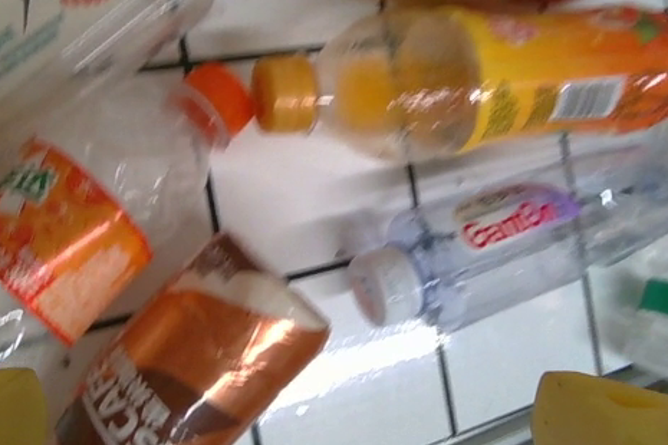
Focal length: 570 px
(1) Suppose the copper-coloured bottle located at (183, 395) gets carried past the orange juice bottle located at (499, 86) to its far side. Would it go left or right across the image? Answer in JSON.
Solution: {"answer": "right"}
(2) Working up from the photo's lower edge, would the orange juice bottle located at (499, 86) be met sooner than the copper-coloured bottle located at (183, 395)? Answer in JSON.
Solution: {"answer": "no"}
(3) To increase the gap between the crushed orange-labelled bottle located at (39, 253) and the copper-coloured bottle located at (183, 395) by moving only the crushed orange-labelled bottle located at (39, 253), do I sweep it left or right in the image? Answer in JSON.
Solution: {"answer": "left"}
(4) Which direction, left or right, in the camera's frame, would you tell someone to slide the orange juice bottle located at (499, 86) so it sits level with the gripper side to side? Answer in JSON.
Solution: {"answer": "left"}
